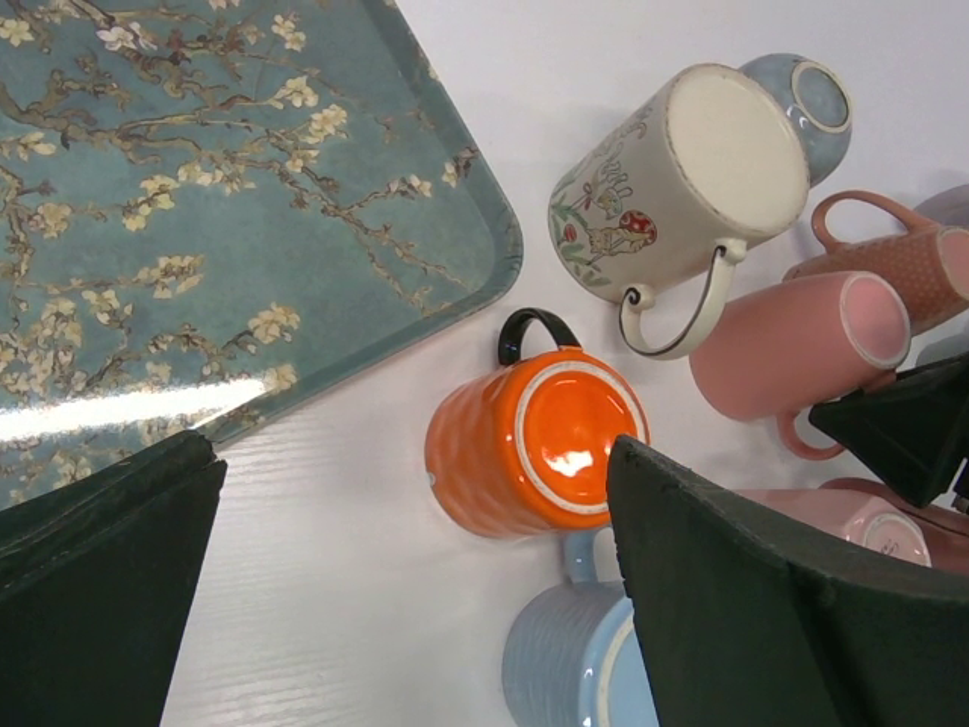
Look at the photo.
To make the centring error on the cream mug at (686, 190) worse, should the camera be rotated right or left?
left
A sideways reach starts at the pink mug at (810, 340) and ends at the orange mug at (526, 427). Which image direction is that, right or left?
left
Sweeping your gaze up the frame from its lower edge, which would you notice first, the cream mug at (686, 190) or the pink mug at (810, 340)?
the pink mug
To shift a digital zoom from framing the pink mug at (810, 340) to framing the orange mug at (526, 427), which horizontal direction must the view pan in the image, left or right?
left
